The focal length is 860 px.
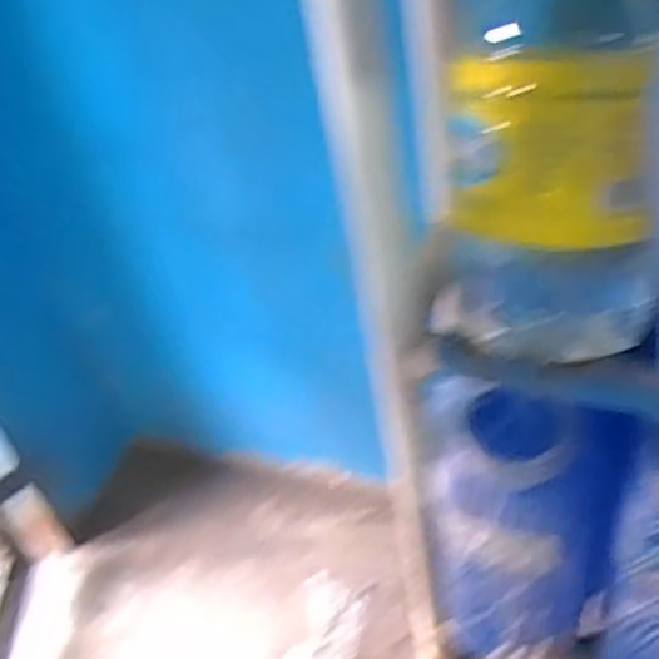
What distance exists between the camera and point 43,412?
1592 mm

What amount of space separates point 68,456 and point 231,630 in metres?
0.41

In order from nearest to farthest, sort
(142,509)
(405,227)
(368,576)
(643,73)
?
(643,73) < (405,227) < (368,576) < (142,509)

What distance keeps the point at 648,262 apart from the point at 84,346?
3.449 feet

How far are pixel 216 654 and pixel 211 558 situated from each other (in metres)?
0.16

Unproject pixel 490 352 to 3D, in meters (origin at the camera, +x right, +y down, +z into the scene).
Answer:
(0.155, 0.022, 0.823)

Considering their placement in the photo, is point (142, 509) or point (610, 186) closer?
point (610, 186)

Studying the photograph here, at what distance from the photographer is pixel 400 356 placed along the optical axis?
87.1 cm

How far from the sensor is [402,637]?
4.689ft

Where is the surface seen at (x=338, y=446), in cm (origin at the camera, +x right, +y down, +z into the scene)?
(2.4, 20.5, 161.3)

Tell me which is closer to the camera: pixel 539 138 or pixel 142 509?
pixel 539 138

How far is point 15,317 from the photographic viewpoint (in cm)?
148.4

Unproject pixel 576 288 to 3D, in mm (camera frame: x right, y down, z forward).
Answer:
(246, -39, 836)

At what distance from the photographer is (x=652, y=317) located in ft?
2.50

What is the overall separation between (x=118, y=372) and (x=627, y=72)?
1157 mm

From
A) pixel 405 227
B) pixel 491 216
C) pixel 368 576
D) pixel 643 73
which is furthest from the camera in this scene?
pixel 368 576

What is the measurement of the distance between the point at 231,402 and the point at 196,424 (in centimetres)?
10.3

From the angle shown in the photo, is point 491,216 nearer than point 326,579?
Yes

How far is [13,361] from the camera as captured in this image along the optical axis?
1524mm

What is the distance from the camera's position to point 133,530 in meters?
1.71

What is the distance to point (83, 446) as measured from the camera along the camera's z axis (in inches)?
65.09

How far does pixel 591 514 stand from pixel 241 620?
817 millimetres

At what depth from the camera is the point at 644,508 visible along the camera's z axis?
2.840ft
